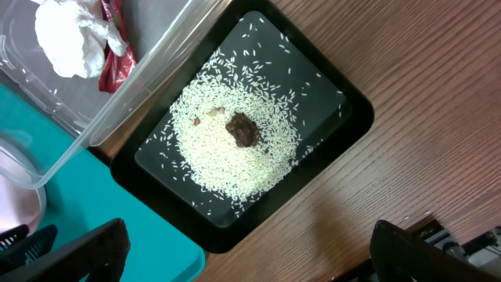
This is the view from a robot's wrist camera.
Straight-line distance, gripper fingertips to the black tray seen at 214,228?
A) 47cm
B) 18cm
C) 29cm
C) 29cm
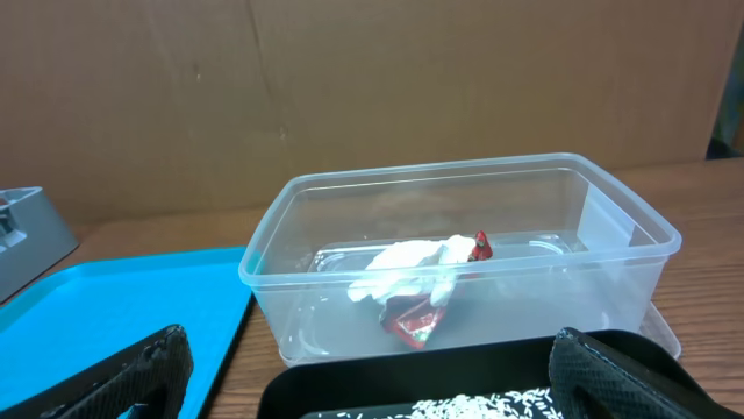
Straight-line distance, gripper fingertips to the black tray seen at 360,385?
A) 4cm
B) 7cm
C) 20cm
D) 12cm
C) 20cm
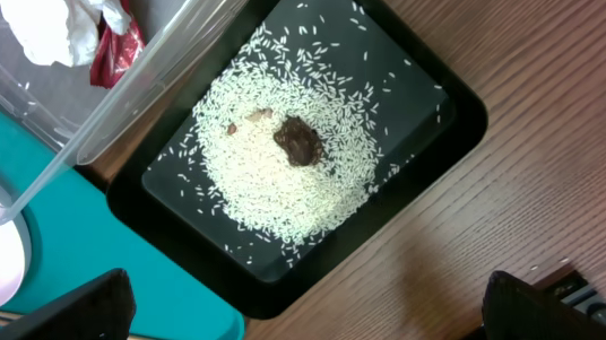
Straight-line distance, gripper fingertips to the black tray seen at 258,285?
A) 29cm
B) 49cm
A) 29cm
